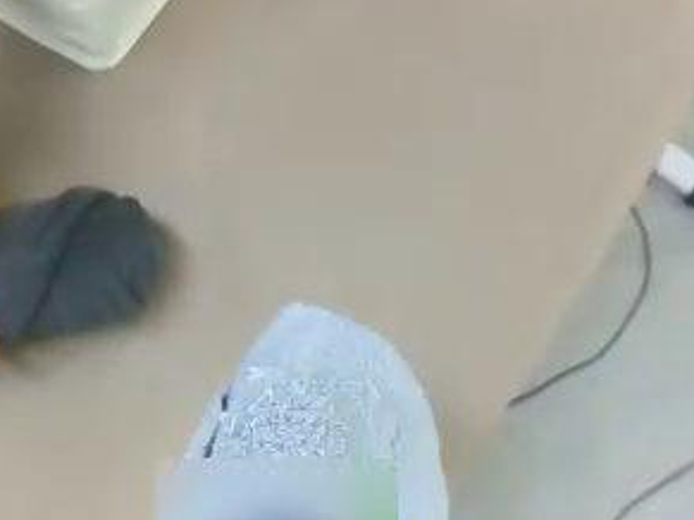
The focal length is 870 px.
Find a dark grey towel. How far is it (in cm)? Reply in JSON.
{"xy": [65, 265], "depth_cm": 46.3}
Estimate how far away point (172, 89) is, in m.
0.54
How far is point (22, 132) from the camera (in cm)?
54.7
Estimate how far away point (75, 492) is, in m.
0.51
